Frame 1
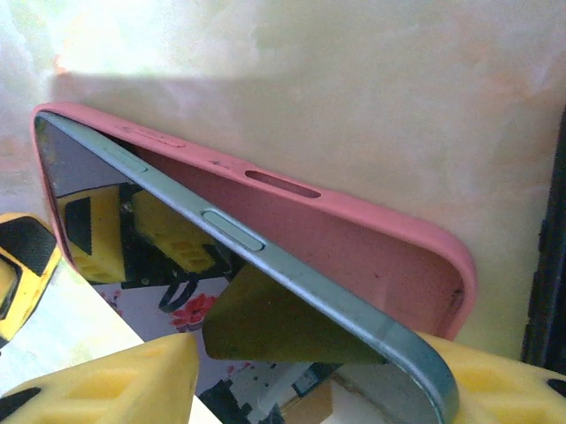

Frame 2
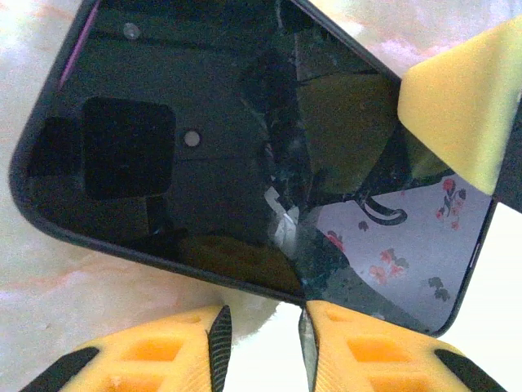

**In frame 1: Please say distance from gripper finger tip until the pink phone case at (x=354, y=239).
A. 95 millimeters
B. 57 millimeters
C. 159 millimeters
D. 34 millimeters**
D

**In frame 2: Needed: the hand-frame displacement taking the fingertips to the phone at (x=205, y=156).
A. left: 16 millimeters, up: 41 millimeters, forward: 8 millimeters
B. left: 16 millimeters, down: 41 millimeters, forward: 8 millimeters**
A

